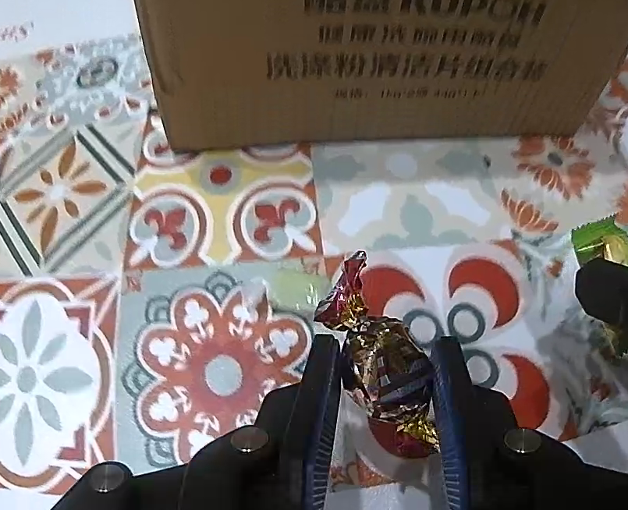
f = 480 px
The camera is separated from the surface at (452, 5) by 16.8 cm.
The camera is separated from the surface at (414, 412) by 11.4 cm.
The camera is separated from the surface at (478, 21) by 17.5 cm.
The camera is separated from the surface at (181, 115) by 21.2 cm.
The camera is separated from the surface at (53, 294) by 19.8 cm.
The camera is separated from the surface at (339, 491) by 16.0 cm.
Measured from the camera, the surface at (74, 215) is 21.9 cm away.
